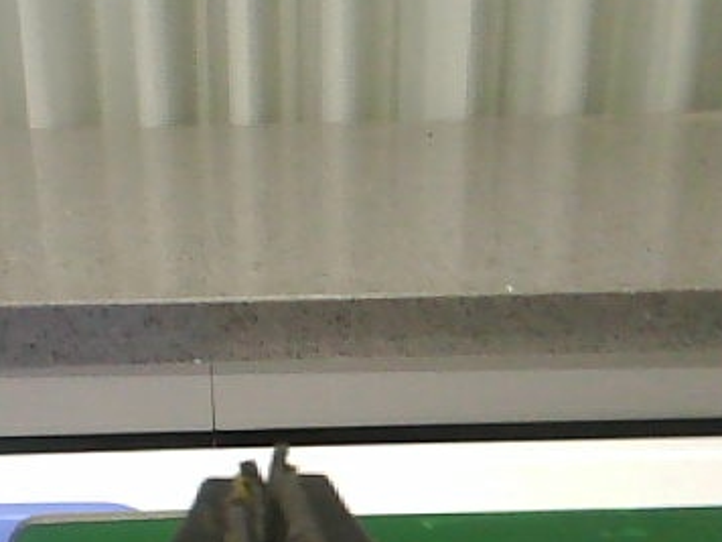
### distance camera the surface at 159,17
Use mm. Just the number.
993

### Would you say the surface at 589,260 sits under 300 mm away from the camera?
no

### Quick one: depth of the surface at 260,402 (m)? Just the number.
0.573

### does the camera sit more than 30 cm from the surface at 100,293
yes

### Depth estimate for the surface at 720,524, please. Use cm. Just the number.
38.5

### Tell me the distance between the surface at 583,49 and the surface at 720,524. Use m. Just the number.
0.741

